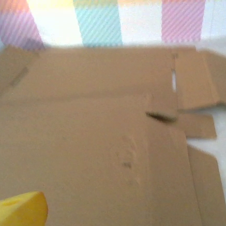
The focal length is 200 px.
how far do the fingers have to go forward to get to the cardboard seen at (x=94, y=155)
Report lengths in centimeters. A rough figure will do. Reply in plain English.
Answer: To be level with the cardboard seen at (x=94, y=155), the gripper must still advance 11 centimeters.
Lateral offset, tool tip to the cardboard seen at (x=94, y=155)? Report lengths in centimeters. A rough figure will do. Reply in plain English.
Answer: In the left-right direction, the cardboard seen at (x=94, y=155) is displaced from the claw by 6 centimeters to the left.
